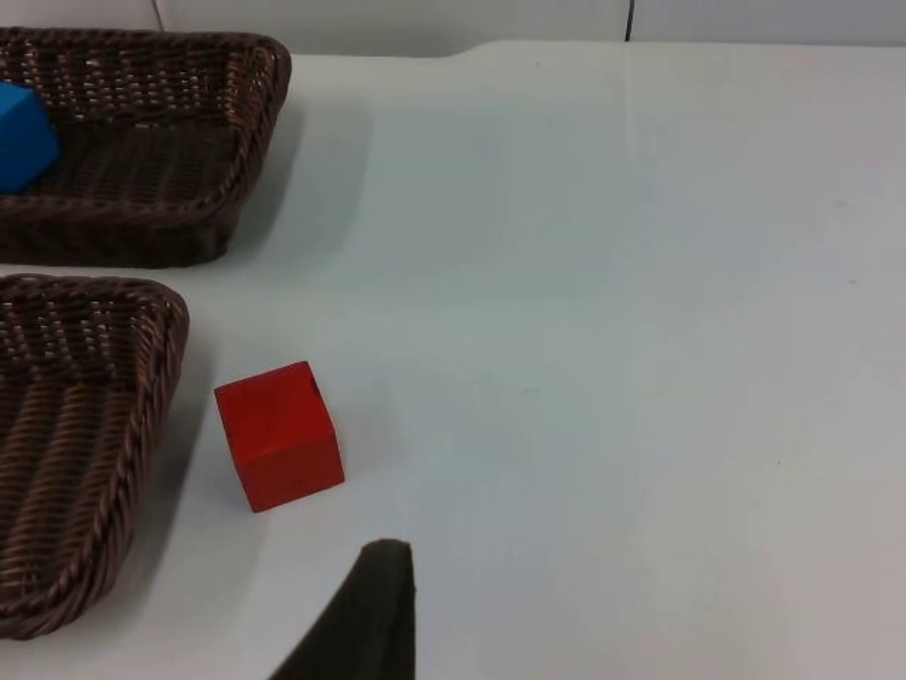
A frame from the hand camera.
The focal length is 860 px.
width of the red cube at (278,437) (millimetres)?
48 millimetres

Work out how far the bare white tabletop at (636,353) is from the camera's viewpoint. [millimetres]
500 millimetres

